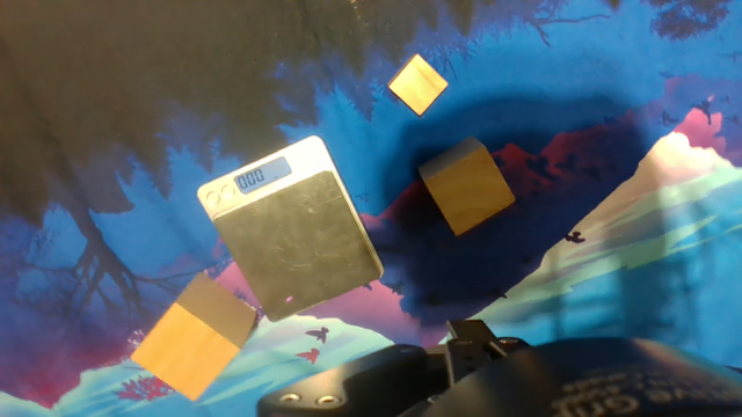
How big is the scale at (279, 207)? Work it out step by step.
Actual span ≈ 12.3 cm
Opposite edges: (256, 161), (323, 300)
Apparent span = √((323 − 256)² + (300 − 161)²) = 154 px
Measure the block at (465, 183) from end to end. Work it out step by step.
Actual span ≈ 5.7 cm
Opposite edges: (447, 152), (486, 218)
Apparent span = √((486 − 447)² + (218 − 152)²) = 77 px
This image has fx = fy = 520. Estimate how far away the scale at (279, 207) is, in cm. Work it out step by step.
Distance = focal length × actual span / apparent span = 520 × 12.3 / 154 = 41.5 cm
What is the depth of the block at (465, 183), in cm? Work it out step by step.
Distance = focal length × actual span / apparent span = 520 × 5.7 / 77 = 38.5 cm
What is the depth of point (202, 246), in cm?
42.5
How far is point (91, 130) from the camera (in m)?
0.397
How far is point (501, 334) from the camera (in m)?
0.457
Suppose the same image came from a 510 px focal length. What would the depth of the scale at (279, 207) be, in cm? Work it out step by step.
Distance = focal length × actual span / apparent span = 510 × 12.3 / 154 = 40.7 cm
